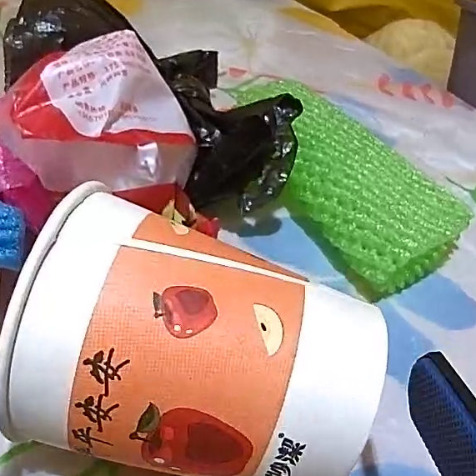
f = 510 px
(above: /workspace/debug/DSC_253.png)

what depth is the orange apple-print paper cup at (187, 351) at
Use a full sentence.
Measured from the camera, the orange apple-print paper cup at (187, 351) is 0.101m away.
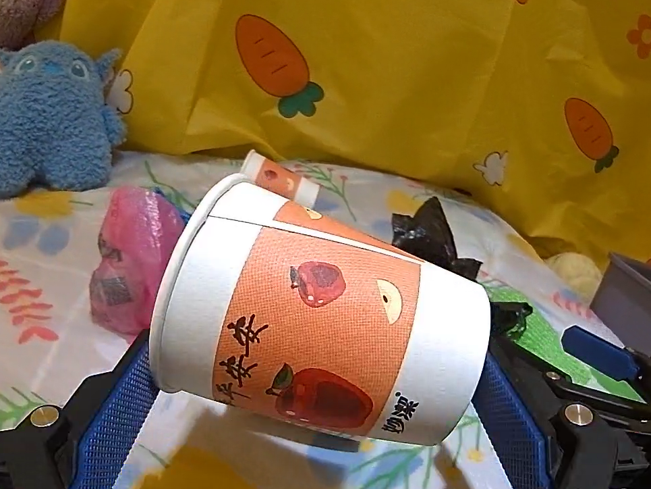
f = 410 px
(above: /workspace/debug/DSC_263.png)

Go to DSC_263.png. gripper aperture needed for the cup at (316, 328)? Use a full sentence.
The true width of the cup at (316, 328) is 0.055m.
